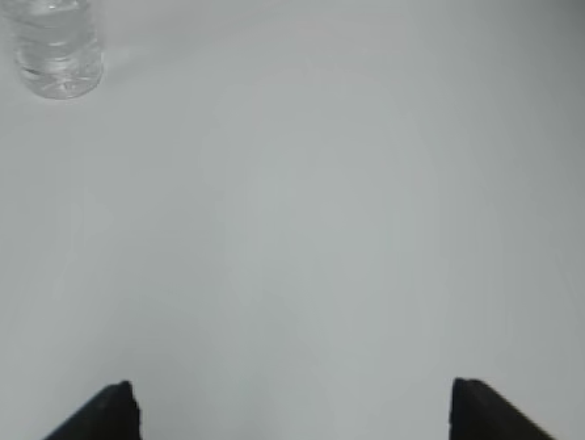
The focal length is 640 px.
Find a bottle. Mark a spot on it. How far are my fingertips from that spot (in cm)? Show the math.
Where the fingertips would meet: pixel (293, 426), depth ≈ 12.1 cm
Bottle: pixel (55, 36), depth ≈ 45.0 cm
Forward = object depth - fingertip depth = 45.0 - 12.1 = 32.9 cm
Right of the fingertips ≈ -16.8 cm
Down from the fingertips ≈ -20.2 cm
Total distance = sqrt(forward^2 + right^2 + down^2) = sqrt(32.9^2 + (-16.8)^2 + (-20.2)^2) = 42.1 cm
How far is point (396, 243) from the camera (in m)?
0.441
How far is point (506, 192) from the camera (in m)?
0.477
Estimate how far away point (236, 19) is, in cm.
57.2
